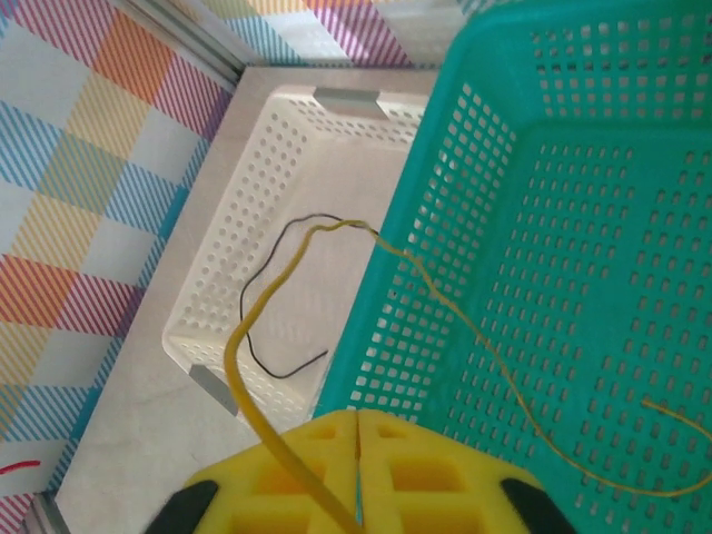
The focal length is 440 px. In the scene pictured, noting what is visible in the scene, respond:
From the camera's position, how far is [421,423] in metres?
0.346

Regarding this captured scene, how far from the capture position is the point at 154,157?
0.653 meters

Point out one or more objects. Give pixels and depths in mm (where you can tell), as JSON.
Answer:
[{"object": "teal basket", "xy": [445, 223], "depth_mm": 329}, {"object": "yellow cable", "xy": [250, 323]}]

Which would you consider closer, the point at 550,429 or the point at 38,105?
the point at 550,429

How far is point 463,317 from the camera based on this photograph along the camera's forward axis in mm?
339

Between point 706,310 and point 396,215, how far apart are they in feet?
0.663

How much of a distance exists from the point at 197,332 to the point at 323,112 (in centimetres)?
26.5

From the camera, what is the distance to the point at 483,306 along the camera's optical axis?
1.141ft

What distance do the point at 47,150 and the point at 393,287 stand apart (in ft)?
1.672

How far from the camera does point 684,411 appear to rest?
0.262 meters

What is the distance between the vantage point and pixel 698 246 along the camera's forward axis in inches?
11.11

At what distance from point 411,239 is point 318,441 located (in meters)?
0.248

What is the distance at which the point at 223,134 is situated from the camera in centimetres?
63.6

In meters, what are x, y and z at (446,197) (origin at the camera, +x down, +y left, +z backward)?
(-0.053, -0.071, -0.323)

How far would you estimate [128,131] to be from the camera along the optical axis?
0.616 meters

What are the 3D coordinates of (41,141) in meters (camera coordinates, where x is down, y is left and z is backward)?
(-0.159, 0.388, -0.544)

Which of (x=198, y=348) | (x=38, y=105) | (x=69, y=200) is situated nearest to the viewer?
(x=198, y=348)

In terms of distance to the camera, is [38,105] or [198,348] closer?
[198,348]
